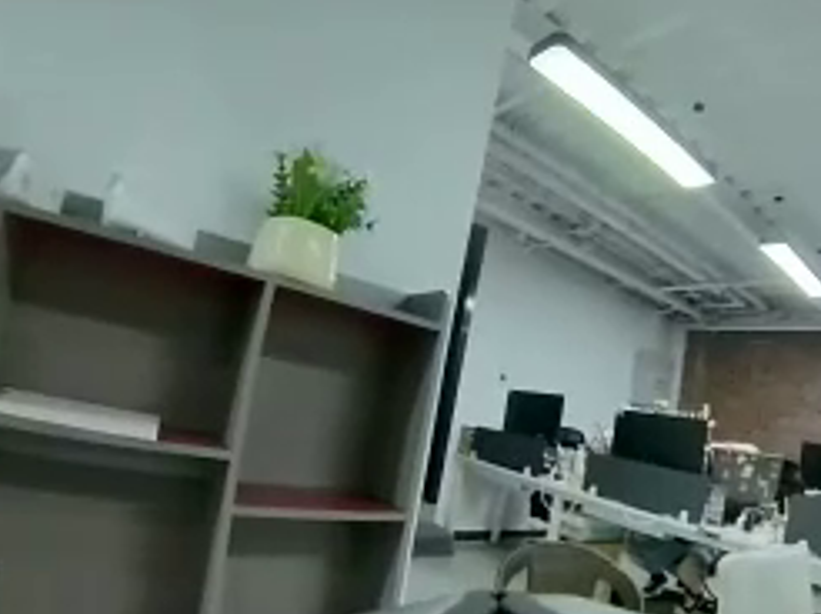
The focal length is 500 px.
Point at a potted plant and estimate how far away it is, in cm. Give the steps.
Position in the image: (318, 198)
Edges: (270, 206), (351, 229)
Size in the image = √((351 − 270)² + (229 − 206)²) = 84 px
Real size ≈ 10.8 cm
Depth = focal length × real size ÷ size in the image = 500 × 10.8 ÷ 84 = 64.3 cm
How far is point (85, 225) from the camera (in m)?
0.435
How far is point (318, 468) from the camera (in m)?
0.731
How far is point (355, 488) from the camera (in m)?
0.770
